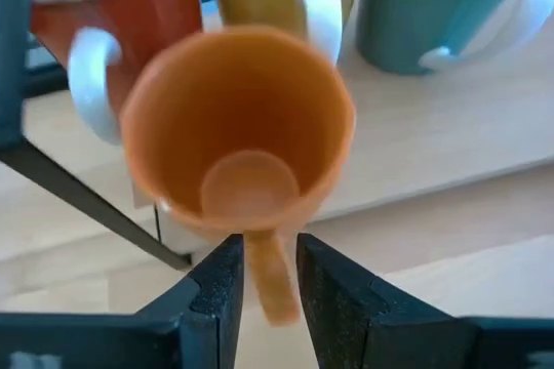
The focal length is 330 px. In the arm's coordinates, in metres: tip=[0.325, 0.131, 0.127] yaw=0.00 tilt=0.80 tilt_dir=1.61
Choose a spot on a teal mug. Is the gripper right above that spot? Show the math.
Teal mug: at (416, 34)
Where the gripper would land: (267, 256)
Gap right in the image ≈ 0.102 m
Gap up in the image ≈ 0.149 m
Image right, in the arm's axes = (cos(yaw), sin(yaw)) = (cos(0.00), sin(0.00)) = (1.000, 0.000)
Image up, in the arm's axes = (-sin(yaw), cos(yaw)) = (0.000, 1.000)
Move = gap right × image right + gap up × image up = 0.102 × (1.000, 0.000) + 0.149 × (0.000, 1.000) = (0.102, 0.149) m
New position = tip + move = (0.325, 0.131) + (0.102, 0.149) = (0.427, 0.280) m
Length of the move = √(0.102² + 0.149²) = 0.181 m
Lined up (within 0.02 m)? 0.181 ≥ 0.02, so no
